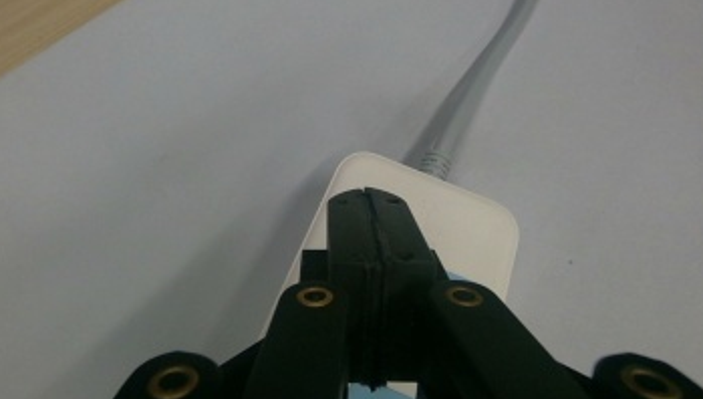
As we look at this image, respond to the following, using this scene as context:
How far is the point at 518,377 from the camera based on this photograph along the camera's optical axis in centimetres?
5.6

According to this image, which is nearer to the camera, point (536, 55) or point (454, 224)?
point (454, 224)

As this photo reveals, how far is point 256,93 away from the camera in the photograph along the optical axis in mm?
203

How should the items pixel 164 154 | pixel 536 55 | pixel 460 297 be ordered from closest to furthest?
pixel 460 297 < pixel 164 154 < pixel 536 55

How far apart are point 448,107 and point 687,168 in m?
0.12

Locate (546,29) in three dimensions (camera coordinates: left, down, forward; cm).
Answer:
(-10.6, -9.3, 24.5)

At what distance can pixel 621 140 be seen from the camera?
22.2cm

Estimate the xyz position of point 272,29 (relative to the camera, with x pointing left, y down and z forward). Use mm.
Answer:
(40, -87, 220)

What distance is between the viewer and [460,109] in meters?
0.21

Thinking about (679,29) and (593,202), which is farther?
(679,29)

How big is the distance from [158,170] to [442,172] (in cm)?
11.8

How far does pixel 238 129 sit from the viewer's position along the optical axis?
19.5 centimetres

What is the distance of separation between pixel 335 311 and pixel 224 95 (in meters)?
0.16

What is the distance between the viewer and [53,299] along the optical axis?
0.15 m

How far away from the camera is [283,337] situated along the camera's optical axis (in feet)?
0.20

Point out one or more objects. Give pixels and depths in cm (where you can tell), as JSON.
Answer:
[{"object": "strip", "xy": [474, 232], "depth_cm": 15.8}, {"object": "cord", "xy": [488, 67]}]

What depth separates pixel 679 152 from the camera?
22.3cm

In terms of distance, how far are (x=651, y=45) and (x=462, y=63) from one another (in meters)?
0.11
